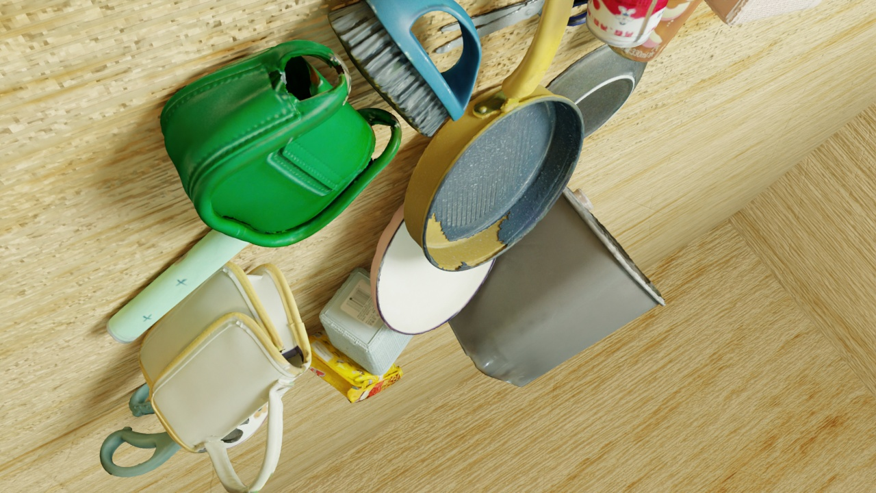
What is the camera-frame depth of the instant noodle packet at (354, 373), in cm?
83.3
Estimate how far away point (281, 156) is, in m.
0.34
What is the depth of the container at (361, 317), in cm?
76.1
